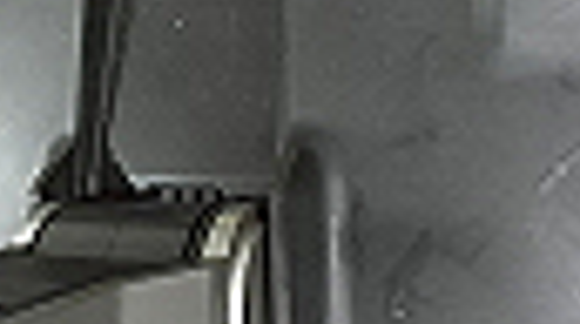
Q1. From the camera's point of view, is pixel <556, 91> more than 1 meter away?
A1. no

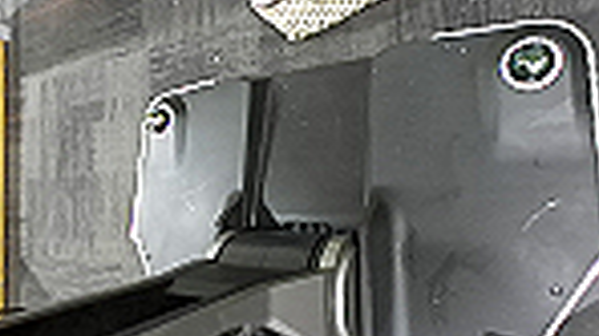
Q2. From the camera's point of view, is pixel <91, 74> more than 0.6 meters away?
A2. yes

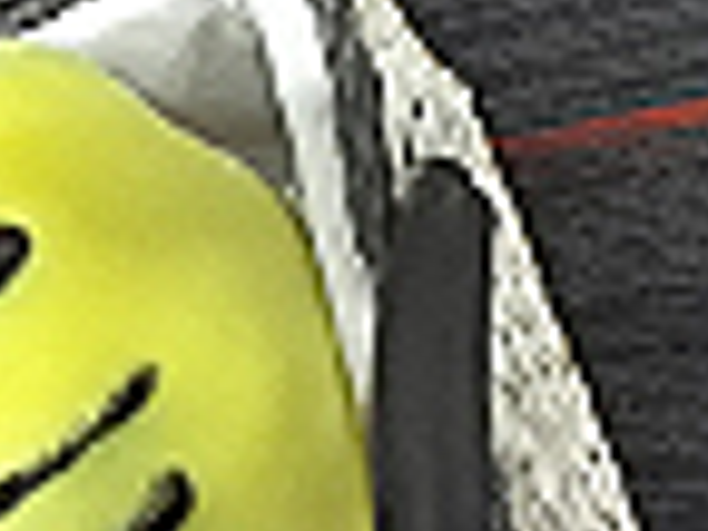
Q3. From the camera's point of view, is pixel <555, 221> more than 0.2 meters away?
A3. yes

